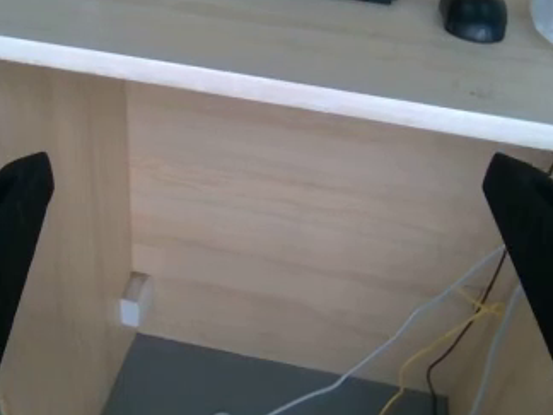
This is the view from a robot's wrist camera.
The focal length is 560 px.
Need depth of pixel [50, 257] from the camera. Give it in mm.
About 707 mm.
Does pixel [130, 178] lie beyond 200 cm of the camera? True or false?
false
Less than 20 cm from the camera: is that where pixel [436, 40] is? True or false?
false
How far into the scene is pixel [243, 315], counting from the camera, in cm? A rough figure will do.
Close to 116 cm.
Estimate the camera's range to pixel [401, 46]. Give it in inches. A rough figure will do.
17 in from the camera.
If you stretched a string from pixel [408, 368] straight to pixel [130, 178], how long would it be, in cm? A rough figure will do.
Close to 68 cm.
